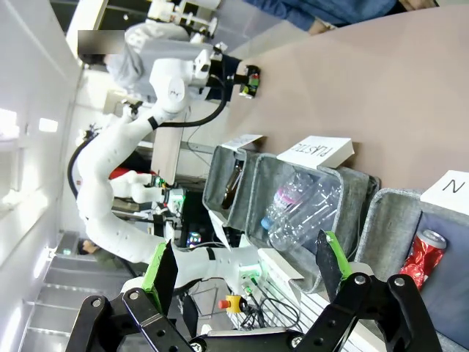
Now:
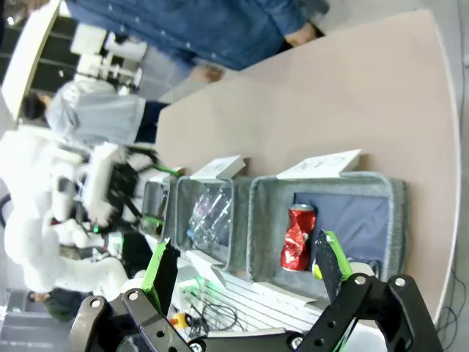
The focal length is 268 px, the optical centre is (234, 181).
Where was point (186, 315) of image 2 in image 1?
[241, 300]
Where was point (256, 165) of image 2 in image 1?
[368, 155]
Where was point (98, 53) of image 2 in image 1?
[170, 1]
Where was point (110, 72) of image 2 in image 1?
[182, 19]
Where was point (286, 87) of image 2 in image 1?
[420, 57]
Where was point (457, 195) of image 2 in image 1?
out of view
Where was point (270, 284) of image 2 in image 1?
[364, 327]
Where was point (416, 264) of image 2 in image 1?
out of view
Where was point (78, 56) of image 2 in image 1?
[149, 2]
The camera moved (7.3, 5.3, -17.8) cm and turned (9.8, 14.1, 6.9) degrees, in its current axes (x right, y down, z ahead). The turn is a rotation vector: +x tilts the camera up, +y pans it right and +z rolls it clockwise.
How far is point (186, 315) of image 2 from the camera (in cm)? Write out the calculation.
Match in image 1: (241, 300)
Lens distortion: too large to triangulate
Estimated depth ≈ 107.8 cm
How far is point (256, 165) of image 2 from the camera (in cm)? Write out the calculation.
Match in image 1: (368, 155)
Lens distortion: too large to triangulate
Estimated depth ≈ 68.3 cm
